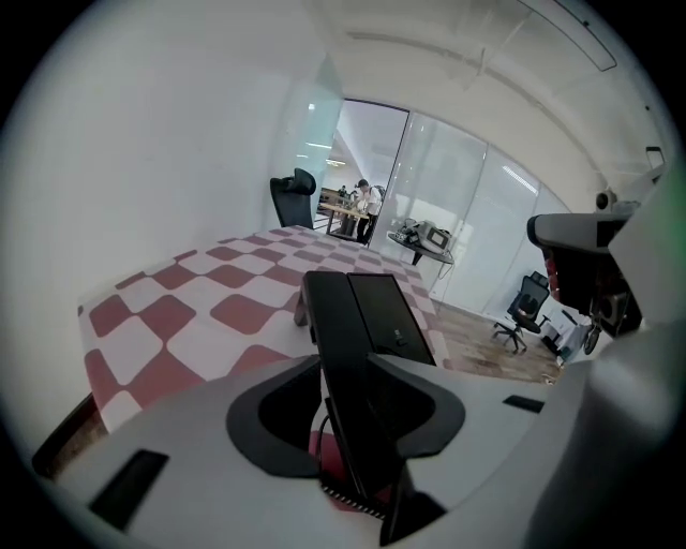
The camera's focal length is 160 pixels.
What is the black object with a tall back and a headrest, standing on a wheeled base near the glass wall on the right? An office chair
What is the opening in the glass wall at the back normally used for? Walking in and out of the room
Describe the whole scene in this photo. A gripper is in the foreground of a bright room, next to a surface covered in a checkered pattern with a black object between the gripper's jaws. Behind it are glass walls, office chairs and a small table with equipment on it. Through an open doorway, a person can be seen standing in another area.
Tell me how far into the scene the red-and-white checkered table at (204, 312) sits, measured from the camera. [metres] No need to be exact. 0.2 m
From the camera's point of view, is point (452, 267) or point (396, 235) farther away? point (452, 267)
